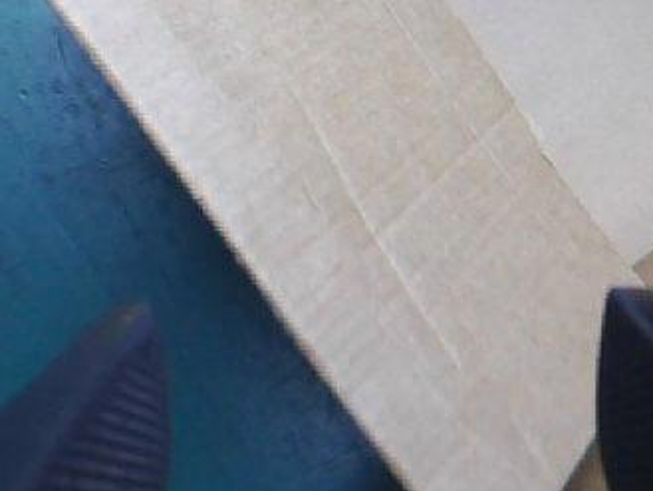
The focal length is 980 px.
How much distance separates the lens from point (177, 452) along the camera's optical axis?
31.1cm

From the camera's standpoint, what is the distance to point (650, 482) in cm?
10.4

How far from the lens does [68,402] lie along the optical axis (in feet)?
0.312

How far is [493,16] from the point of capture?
1.016 ft

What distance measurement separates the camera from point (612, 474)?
0.385ft

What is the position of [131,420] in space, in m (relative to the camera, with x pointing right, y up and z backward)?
(-0.020, -0.018, -0.107)

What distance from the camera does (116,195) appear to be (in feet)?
0.993

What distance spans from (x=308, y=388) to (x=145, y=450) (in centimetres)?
20.3

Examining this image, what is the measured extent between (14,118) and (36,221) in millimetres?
32

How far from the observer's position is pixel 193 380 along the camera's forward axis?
1.018 ft

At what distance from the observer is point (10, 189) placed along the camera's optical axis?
29.9cm

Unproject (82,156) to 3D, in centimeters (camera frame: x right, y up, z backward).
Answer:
(-7.4, 2.7, -30.0)

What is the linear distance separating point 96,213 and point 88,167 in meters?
0.014

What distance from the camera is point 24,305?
0.994 ft

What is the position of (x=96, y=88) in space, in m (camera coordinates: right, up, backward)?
(-0.070, 0.048, -0.299)

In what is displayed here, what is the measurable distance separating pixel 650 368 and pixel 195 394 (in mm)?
225

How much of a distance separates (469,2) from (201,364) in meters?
0.141
